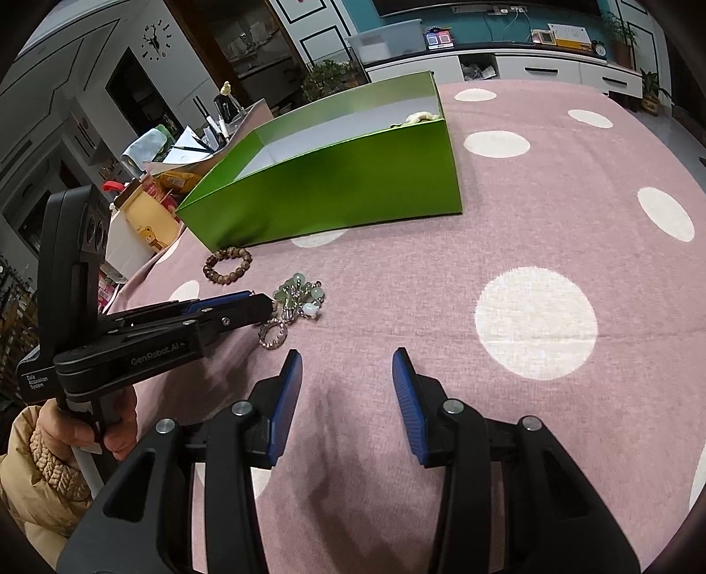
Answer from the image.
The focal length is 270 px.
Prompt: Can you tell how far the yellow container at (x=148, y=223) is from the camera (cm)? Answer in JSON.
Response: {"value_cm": 36.2}

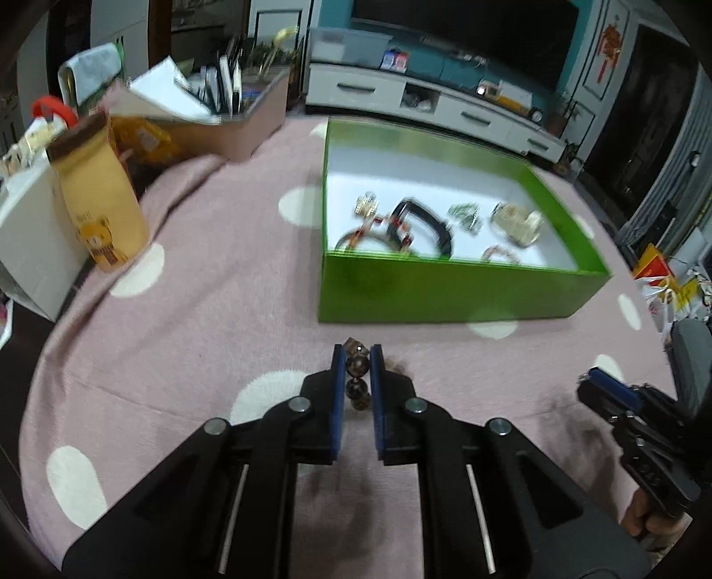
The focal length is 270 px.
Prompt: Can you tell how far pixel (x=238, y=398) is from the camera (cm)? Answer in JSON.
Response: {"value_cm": 14.9}

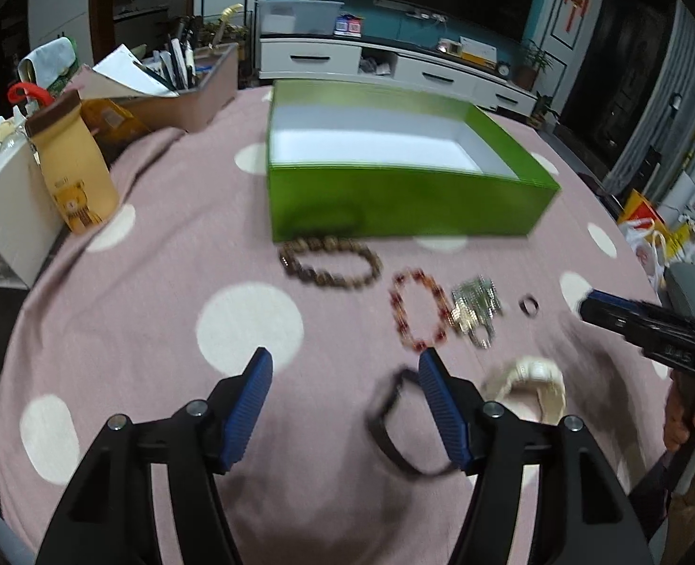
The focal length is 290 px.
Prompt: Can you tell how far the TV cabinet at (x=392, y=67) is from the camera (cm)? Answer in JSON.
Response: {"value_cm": 147.1}

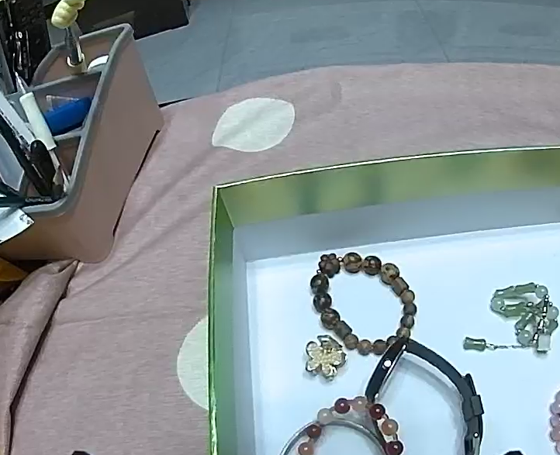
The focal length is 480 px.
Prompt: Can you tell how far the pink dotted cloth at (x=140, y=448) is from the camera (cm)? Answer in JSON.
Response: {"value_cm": 24.1}

